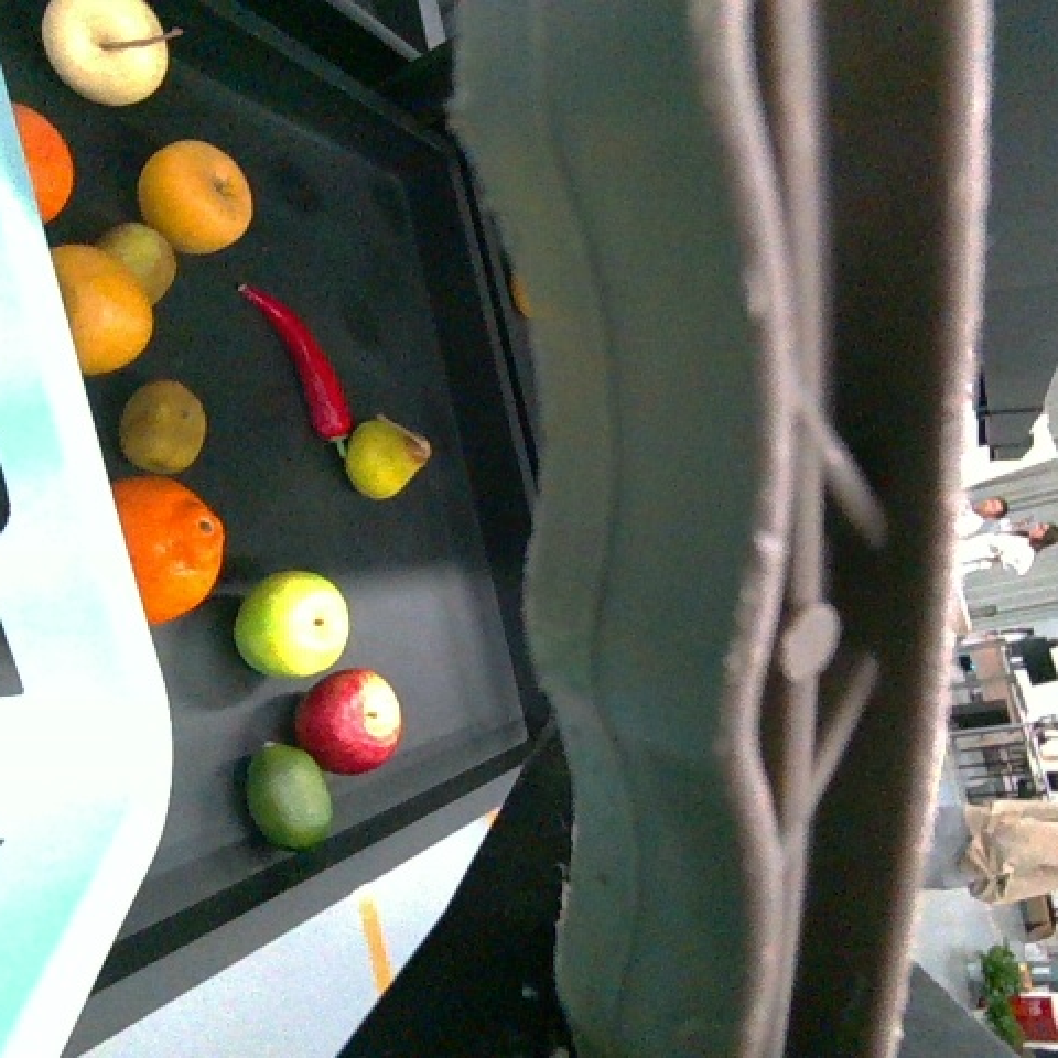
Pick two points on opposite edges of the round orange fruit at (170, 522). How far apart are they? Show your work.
Physical span ≈ 8.6 cm
Edges: (157, 476), (195, 608)
Span in the image = √((195 - 157)² + (608 - 476)²) = 137 px
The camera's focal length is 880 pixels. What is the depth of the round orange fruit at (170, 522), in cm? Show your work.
Distance = focal length × physical span / span in the image = 880 × 8.6 / 137 = 55.2 cm
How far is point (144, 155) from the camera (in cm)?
67.1
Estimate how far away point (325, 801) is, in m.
0.623
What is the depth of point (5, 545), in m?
0.208
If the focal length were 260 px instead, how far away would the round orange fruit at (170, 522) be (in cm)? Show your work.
Distance = focal length × physical span / span in the image = 260 × 8.6 / 137 = 16.3 cm
